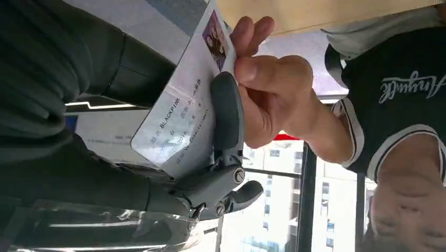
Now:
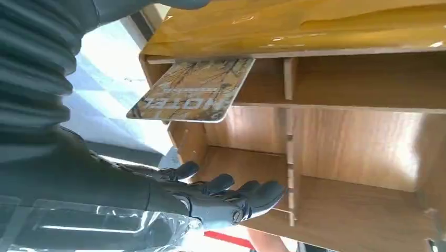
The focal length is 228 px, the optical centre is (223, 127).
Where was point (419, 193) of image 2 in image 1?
out of view
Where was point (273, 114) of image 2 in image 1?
out of view
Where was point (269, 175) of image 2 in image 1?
out of view
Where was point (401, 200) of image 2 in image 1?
out of view
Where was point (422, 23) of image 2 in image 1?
out of view
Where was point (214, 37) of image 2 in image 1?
out of view
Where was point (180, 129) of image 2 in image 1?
out of view
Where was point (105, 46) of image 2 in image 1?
out of view
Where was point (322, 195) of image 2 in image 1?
out of view
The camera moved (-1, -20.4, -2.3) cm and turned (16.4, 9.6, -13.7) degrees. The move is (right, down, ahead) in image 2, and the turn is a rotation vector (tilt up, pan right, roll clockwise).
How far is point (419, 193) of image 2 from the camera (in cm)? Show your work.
Match in image 1: out of view, so can't triangulate
Depth ≈ 18.4 cm
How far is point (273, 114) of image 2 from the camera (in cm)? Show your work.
Match in image 1: out of view, so can't triangulate
Depth ≈ 19.8 cm
